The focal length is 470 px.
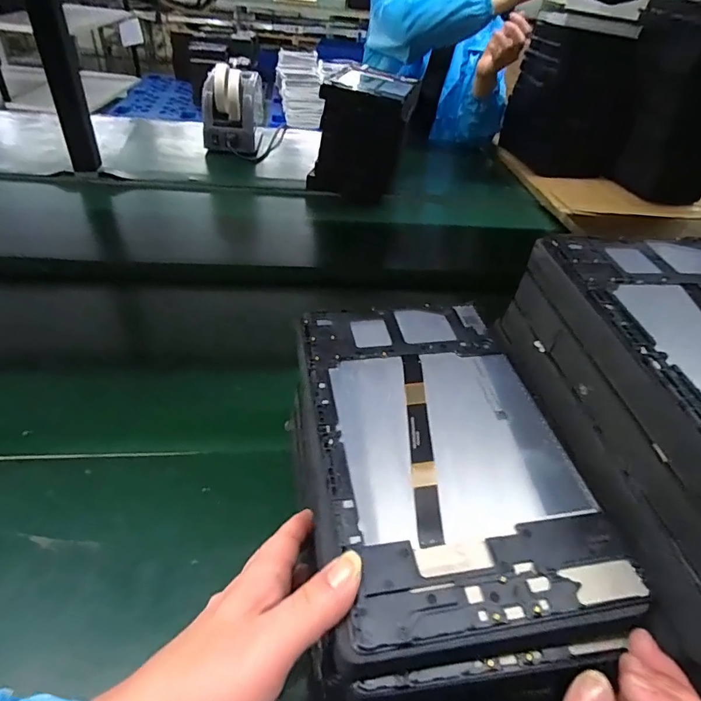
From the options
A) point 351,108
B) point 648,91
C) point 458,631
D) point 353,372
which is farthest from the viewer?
point 648,91

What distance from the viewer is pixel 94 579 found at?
0.369 metres

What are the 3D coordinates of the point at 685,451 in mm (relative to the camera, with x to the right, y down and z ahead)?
(153, 46, 215)

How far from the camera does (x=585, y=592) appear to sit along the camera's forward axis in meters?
0.224

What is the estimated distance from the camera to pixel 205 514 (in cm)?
40.5

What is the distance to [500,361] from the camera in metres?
0.346

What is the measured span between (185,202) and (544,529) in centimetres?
104.8

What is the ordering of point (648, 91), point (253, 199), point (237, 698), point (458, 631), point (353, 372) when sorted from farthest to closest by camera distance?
point (253, 199), point (648, 91), point (353, 372), point (458, 631), point (237, 698)

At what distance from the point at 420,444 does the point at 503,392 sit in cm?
8.0

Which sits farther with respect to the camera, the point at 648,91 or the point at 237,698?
the point at 648,91

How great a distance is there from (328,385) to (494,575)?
0.496 feet

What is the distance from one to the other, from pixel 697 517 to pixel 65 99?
0.985 meters

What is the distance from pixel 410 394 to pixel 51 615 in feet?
1.030

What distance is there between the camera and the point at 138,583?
1.208 feet

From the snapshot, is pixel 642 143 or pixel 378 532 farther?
pixel 642 143

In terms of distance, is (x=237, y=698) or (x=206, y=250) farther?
(x=206, y=250)

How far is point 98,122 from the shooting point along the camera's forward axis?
1128 millimetres

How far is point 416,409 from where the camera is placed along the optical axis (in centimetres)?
30.7

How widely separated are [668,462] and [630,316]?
0.083 meters

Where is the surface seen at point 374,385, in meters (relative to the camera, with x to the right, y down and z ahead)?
(0.016, 0.024, 0.322)

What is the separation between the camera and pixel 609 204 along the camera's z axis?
0.982 m

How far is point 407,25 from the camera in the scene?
0.998 metres

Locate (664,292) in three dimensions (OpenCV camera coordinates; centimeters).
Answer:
(19.3, -3.6, 28.8)
